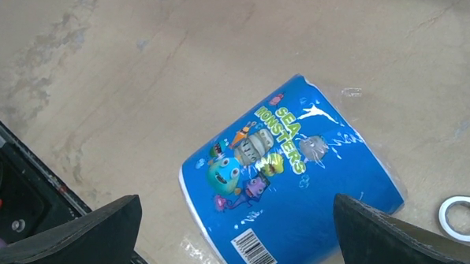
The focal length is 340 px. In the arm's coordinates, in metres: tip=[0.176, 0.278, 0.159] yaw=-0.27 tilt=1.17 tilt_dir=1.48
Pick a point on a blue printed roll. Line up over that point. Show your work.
Blue printed roll: at (289, 181)
Where the gripper would land: (265, 209)
Error right in the picture ≈ 0.014 m
Error up in the picture ≈ 0.013 m
Picture right, in the arm's axes = (cos(yaw), sin(yaw)) = (cos(-0.27), sin(-0.27)) = (0.964, -0.267)
Picture up, in the arm's axes = (-sin(yaw), cos(yaw)) = (0.267, 0.964)
Move = error right × picture right + error up × picture up = 0.014 × (0.964, -0.267) + 0.013 × (0.267, 0.964) = (0.017, 0.009) m
Goal = tip + move = (0.176, 0.278) + (0.017, 0.009) = (0.193, 0.287) m
Length of the move = √(0.017² + 0.009²) = 0.019 m
Lined up to begin with (within 0.02 m)? 0.019 < 0.02, so yes
